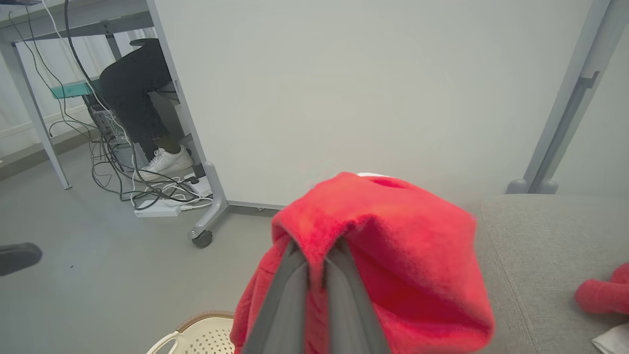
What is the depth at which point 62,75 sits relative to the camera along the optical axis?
1347 mm

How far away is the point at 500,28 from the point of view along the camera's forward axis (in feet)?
1.561

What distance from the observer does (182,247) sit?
0.868 meters

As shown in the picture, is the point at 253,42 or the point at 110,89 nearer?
the point at 253,42

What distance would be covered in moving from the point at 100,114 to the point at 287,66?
1.168m

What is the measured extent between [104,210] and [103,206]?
0.154 feet

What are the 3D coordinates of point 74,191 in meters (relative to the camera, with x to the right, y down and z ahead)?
(-1.330, -0.033, 1.296)

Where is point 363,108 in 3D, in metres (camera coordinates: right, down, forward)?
(0.129, -0.231, 0.633)

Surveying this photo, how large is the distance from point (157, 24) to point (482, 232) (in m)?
0.888

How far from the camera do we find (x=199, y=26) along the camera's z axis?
609 millimetres

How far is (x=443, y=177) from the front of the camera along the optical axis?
68.7cm

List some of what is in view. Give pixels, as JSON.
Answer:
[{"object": "red cloth", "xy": [408, 255]}]

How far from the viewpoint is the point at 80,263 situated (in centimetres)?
83.8

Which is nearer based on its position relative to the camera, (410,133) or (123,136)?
(410,133)

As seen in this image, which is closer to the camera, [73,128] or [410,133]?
[410,133]

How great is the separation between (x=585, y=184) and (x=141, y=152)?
190.2 centimetres

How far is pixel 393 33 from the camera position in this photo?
526 millimetres

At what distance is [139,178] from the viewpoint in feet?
4.274
